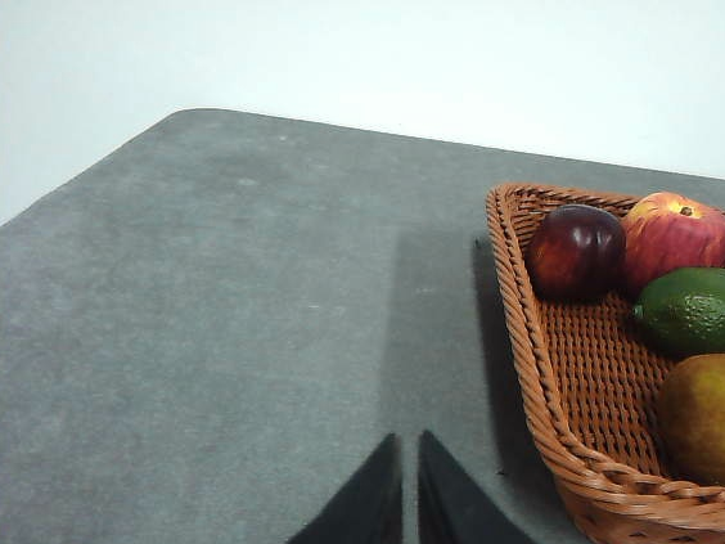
Is the tool tip left of the brown wicker basket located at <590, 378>? Return a boolean.
true

So is the red fruit located at <674, 232> left of the fingers, or right of them? Answer in a sentence.
With the gripper as reference, the red fruit located at <674, 232> sits to the right.

Give the along-axis distance from the fingertip plane to the brown wicker basket. A rough figure will do. Answer in a sentence.
Along where the gripper points, the separation between its tips and the brown wicker basket is 19 cm.

